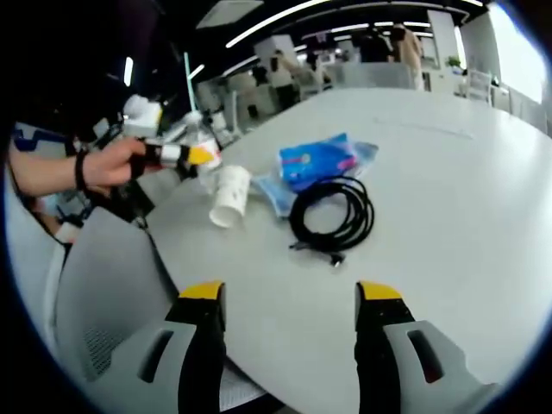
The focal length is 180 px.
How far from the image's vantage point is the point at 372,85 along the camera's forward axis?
2.753 ft

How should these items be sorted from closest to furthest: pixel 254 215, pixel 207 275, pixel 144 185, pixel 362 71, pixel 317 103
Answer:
pixel 207 275, pixel 254 215, pixel 317 103, pixel 362 71, pixel 144 185

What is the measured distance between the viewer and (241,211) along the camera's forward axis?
0.834 ft

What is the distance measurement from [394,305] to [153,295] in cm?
31.7

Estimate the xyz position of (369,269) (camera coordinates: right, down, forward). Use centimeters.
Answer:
(8.6, 6.7, 16.1)

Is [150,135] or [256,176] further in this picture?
[256,176]

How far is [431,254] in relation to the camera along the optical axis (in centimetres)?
14.1

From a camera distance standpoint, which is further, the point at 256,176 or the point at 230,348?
the point at 256,176

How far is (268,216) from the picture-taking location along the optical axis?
0.272 metres

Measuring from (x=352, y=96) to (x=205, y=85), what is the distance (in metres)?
4.244

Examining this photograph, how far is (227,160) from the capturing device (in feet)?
1.661

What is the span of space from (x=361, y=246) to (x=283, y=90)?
330.6 cm

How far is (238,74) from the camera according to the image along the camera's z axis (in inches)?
134.09

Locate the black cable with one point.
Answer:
(335,213)

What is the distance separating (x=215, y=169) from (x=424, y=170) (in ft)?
1.208

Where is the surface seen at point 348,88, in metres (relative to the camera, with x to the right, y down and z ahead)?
(0.404, -0.709, 0.923)

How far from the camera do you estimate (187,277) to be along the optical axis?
0.737ft

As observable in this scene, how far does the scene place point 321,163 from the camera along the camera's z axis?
299 mm
